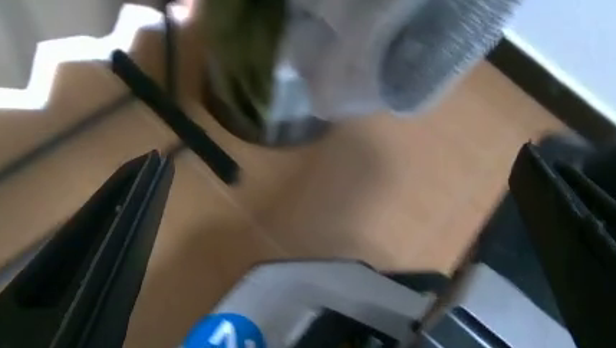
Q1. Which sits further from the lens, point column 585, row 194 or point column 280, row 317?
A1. Point column 280, row 317.

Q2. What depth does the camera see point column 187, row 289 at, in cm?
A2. 82.9 centimeters.

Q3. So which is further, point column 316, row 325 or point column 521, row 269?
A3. Point column 316, row 325.

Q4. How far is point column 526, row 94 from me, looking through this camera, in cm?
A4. 132.3 centimeters.

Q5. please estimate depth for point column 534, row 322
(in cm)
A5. 39.0 centimeters.

